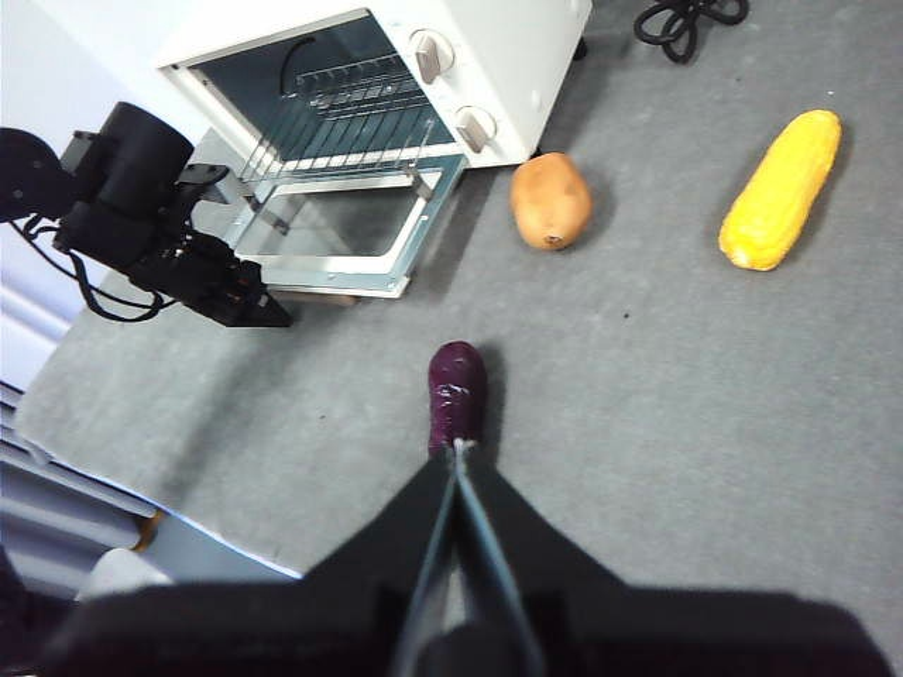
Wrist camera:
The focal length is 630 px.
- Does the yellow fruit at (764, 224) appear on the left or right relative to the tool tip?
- right
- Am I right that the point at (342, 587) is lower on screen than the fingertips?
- yes
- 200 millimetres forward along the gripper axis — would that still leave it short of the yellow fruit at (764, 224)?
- yes
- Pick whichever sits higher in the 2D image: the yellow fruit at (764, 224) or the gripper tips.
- the yellow fruit at (764, 224)
